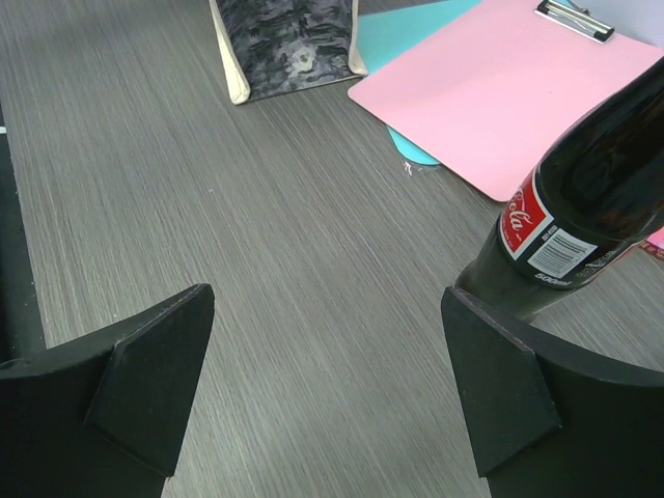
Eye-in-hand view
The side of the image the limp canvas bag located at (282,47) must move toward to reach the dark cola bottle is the right.
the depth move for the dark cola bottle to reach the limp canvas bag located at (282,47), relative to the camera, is farther
